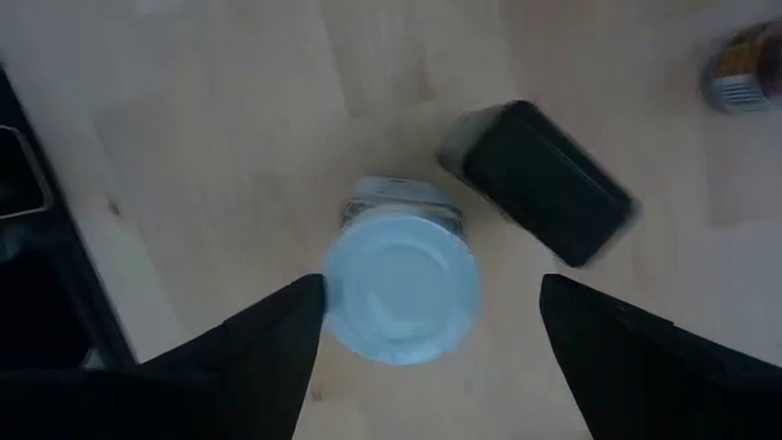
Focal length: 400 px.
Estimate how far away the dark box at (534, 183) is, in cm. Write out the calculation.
True size: about 3.1 cm
Edges: (508, 217), (570, 138)
Size in the image = sqrt((570 - 508)^2 + (217 - 138)^2) = 100 px
Distance = focal length * true size / size in the image = 400 * 3.1 / 100 = 12.4 cm
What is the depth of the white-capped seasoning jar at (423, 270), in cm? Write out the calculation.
True size: about 4.1 cm
Edges: (323, 270), (478, 270)
Size in the image = 478 - 323 = 155 px
Distance = focal length * true size / size in the image = 400 * 4.1 / 155 = 10.6 cm
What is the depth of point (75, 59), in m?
0.196
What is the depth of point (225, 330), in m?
0.071
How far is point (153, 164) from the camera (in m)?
0.207
